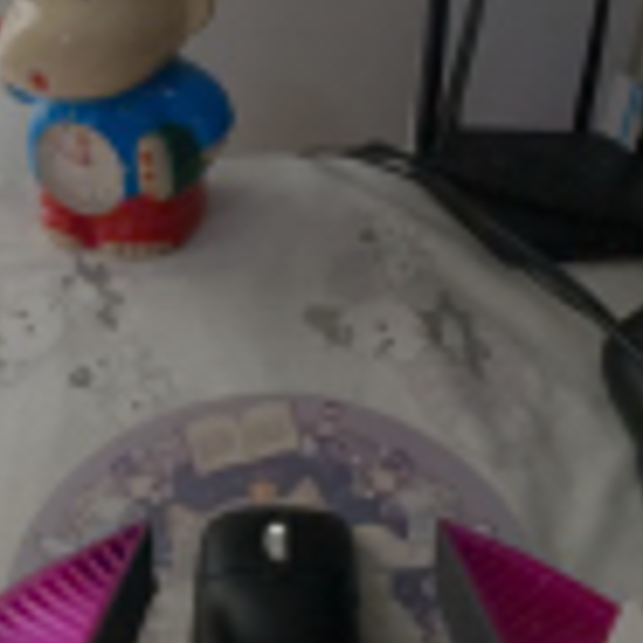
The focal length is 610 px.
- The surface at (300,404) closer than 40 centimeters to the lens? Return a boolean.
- true
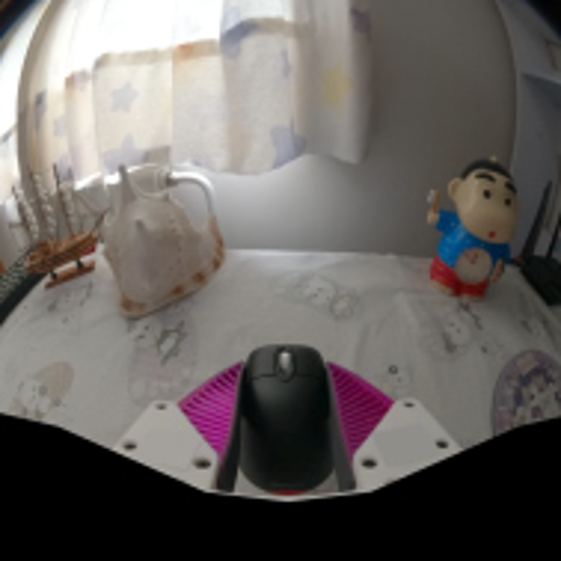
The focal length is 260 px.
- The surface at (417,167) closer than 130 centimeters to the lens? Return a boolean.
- true
